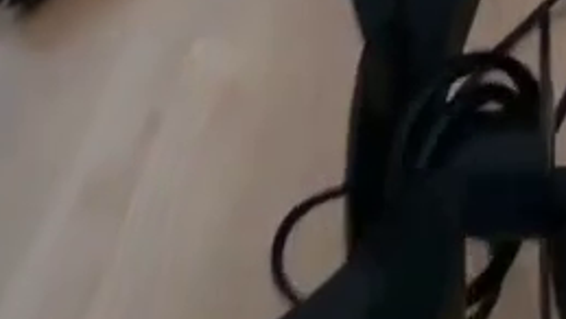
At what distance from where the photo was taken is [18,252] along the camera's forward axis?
0.35 meters

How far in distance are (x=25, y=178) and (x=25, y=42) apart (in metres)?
0.12

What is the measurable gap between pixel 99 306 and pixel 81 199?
6.3cm

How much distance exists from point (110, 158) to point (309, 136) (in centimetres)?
10.2

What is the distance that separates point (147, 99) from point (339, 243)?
0.15 meters

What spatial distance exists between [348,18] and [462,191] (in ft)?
0.95

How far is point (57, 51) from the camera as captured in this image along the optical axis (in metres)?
0.45

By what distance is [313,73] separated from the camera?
1.175 feet

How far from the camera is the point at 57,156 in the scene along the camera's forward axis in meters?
0.39

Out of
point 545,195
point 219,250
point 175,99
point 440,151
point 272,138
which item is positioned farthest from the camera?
point 175,99

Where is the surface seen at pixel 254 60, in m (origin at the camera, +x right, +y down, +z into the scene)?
(-0.014, -0.053, 0.381)

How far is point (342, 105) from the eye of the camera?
1.103ft

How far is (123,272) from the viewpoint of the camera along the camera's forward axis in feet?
1.06

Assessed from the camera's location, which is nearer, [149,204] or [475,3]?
[475,3]

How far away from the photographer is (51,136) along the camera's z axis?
0.40 meters

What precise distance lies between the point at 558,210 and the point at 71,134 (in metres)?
0.34

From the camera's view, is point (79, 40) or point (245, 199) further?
point (79, 40)

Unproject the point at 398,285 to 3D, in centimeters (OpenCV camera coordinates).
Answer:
(1.1, 1.2, 6.9)

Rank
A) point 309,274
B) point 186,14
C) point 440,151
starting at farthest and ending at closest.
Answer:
point 186,14
point 309,274
point 440,151

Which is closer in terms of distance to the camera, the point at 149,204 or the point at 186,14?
the point at 149,204

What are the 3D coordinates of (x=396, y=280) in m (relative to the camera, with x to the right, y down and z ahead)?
(0.011, 0.012, 0.070)

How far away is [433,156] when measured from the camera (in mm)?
139

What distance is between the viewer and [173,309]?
300 millimetres
